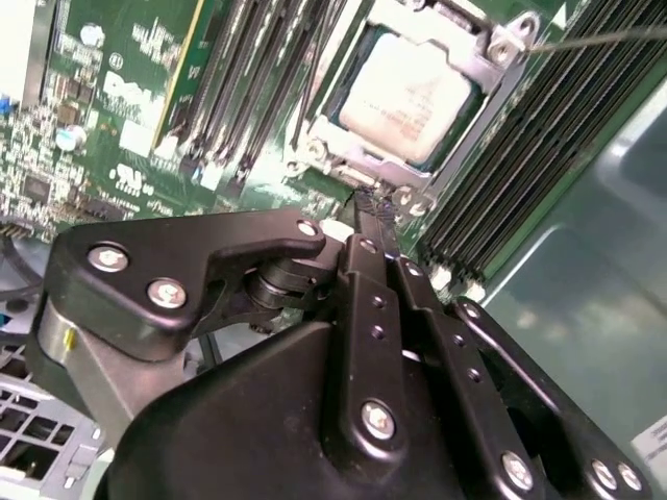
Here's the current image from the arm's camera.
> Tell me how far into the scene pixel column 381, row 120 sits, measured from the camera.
About 17.0 centimetres.
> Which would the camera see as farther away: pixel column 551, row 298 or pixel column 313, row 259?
Pixel column 551, row 298.
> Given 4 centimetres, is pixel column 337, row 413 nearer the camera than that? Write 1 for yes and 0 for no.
0
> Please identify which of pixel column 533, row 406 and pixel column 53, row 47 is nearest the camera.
Pixel column 533, row 406.
